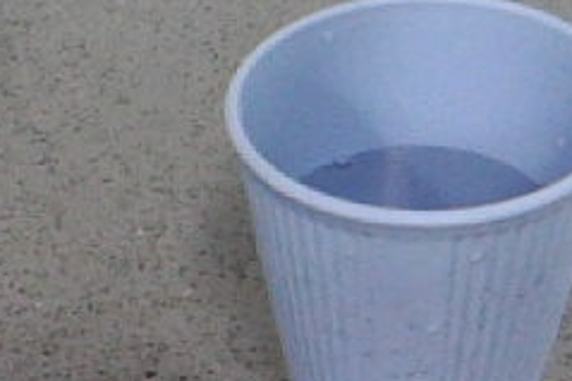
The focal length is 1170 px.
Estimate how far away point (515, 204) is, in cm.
21.4
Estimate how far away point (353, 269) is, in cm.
22.8
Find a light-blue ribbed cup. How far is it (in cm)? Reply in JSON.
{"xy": [422, 267], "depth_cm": 22.2}
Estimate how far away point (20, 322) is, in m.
0.359
